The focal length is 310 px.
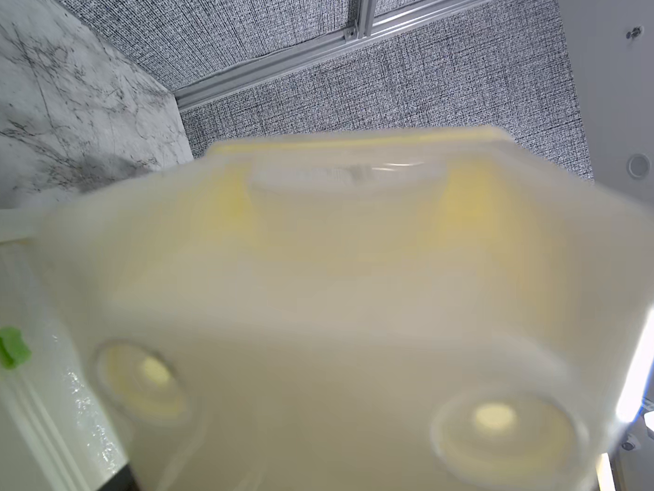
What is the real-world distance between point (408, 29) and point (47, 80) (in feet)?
2.288

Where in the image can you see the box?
(348, 341)

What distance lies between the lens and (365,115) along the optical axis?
77.4 cm

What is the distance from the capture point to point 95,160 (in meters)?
0.402

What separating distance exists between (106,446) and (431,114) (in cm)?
81.3

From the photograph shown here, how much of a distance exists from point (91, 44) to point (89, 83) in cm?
7.1

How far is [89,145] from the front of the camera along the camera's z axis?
1.305ft

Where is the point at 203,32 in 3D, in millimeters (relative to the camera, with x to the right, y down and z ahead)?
(-235, -376, 612)

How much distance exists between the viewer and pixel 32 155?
31.3 centimetres

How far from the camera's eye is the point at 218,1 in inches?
22.13

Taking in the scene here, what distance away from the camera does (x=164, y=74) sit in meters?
0.679

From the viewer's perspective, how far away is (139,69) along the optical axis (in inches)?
22.99

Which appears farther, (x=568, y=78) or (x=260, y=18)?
(x=568, y=78)

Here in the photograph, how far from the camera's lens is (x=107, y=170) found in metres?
0.419

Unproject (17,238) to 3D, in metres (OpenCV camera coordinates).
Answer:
(-0.200, -0.004, 0.199)

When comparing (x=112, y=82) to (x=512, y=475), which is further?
(x=112, y=82)

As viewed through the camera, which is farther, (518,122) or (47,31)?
(518,122)

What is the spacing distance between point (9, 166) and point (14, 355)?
7.86 inches

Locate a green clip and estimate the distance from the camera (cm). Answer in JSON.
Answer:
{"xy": [10, 347], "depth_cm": 17.7}
